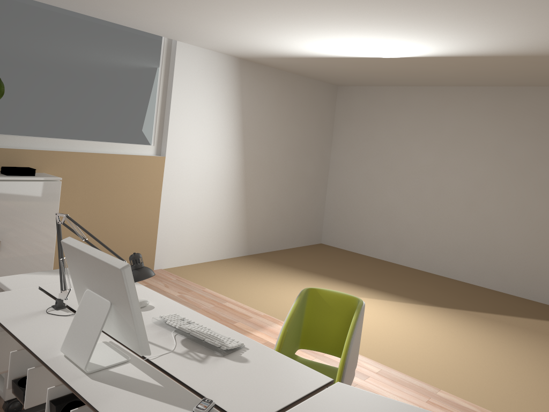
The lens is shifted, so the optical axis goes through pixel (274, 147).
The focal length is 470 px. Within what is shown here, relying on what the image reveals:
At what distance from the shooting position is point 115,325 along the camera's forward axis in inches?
71.3

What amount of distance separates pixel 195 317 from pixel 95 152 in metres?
2.94

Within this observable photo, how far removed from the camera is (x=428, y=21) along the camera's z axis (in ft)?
11.7

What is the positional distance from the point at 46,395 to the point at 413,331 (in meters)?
3.35

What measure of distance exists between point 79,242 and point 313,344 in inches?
54.9

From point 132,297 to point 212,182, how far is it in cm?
428

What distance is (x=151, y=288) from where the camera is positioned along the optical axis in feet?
15.6

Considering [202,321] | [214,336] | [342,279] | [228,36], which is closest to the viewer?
[214,336]

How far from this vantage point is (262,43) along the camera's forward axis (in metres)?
4.99

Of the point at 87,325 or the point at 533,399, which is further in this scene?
the point at 533,399

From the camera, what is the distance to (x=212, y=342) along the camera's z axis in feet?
6.59

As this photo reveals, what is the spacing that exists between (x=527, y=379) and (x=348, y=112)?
187 inches

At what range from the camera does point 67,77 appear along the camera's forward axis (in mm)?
4568

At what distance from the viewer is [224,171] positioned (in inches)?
239

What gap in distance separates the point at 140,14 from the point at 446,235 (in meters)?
4.87

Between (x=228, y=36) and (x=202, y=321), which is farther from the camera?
(x=228, y=36)

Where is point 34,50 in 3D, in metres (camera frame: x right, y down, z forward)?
(-2.20, -0.89, 4.32)

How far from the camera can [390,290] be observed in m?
5.58

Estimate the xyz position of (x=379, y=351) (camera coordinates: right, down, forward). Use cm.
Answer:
(85, 165, 383)

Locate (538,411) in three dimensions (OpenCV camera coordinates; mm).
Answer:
(1763, 1759, 3151)

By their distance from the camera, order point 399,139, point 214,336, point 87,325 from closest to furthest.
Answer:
point 87,325 → point 214,336 → point 399,139

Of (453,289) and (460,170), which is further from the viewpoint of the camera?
(460,170)

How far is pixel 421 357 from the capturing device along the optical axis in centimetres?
381
